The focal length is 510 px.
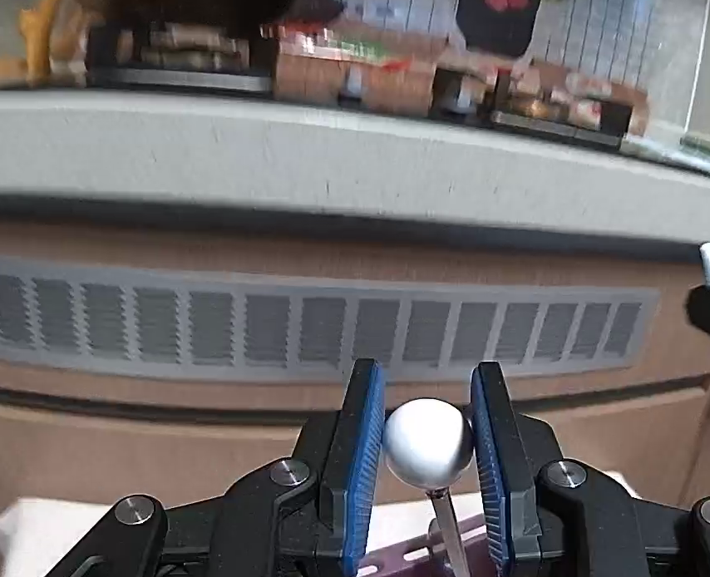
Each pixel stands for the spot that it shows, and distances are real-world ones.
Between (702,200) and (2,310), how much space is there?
53.5 cm

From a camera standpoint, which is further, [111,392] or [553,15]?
[553,15]

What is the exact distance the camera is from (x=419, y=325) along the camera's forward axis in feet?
1.188

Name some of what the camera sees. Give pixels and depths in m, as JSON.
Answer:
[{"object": "steel spoon", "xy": [427, 454], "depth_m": 0.116}]

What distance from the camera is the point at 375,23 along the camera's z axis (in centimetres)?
77.5

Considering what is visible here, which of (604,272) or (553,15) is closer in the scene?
(604,272)

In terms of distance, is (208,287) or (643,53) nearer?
(208,287)

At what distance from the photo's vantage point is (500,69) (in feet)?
2.764

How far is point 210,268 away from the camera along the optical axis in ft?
1.036

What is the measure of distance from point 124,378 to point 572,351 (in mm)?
354

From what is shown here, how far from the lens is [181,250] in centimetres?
30.7

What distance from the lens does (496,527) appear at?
7.7cm

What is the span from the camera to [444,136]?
285 millimetres

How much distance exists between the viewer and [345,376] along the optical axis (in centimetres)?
36.8

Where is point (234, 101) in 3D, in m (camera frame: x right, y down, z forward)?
(-0.069, -0.102, 0.266)

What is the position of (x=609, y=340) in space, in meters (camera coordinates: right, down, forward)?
(0.221, 0.050, 0.409)

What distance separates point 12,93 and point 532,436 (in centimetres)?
31.2

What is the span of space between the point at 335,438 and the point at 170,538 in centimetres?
3.6
